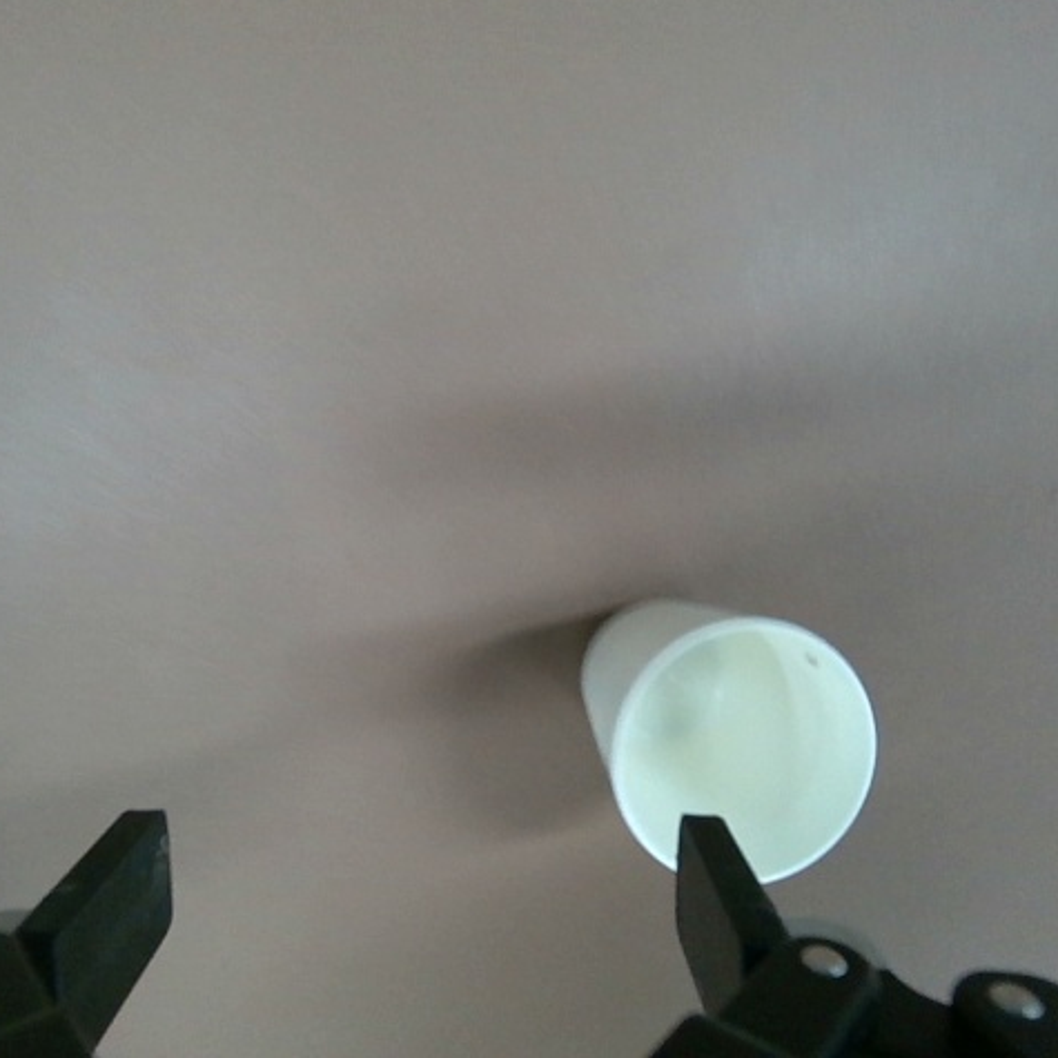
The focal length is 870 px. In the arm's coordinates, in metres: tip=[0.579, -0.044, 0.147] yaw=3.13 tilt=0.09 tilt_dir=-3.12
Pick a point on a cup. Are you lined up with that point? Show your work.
Cup: at (794, 758)
Spot straight below the gripper: (410, 671)
Offset right in the image ≈ 0.116 m
Offset up in the image ≈ -0.018 m
Image right, in the arm's axes = (cos(yaw), sin(yaw)) = (cos(3.13), sin(3.13)) = (-1.000, 0.012)
Image up, in the arm's axes = (-sin(yaw), cos(yaw)) = (-0.012, -1.000)
Move = offset right × image right + offset up × image up = 0.116 × (-1.000, 0.012) + (-0.018) × (-0.012, -1.000) = (-0.116, 0.019) m
Goal = tip + move = (0.579, -0.044) + (-0.116, 0.019) = (0.463, -0.025) m
Distance to move = √((-0.116)² + 0.019²) = 0.118 m
Lined up (within 0.02 m)? 0.118 ≥ 0.02, so no
